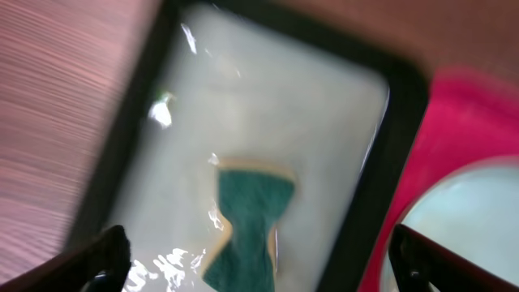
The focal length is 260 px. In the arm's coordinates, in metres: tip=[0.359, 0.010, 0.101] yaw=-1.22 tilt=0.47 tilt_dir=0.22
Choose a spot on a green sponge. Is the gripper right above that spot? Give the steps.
Green sponge: pixel (256, 186)
Going straight down, the gripper lands at: (250, 197)
Error right in the picture ≈ 0.004 m
Error up in the picture ≈ 0.008 m
Picture right, in the arm's axes = (cos(yaw), sin(yaw)) = (cos(-1.22), sin(-1.22)) = (0.344, -0.939)
Picture up, in the arm's axes = (-sin(yaw), cos(yaw)) = (0.939, 0.344)
Move = error right × picture right + error up × picture up = 0.004 × (0.344, -0.939) + 0.008 × (0.939, 0.344) = (0.009, -0.001) m
New position = tip + move = (0.359, 0.010) + (0.009, -0.001) = (0.368, 0.009) m
Distance to move = √(0.009² + (-0.001)²) = 0.009 m
Lined up (within 0.02 m)? 0.009 < 0.02, so yes
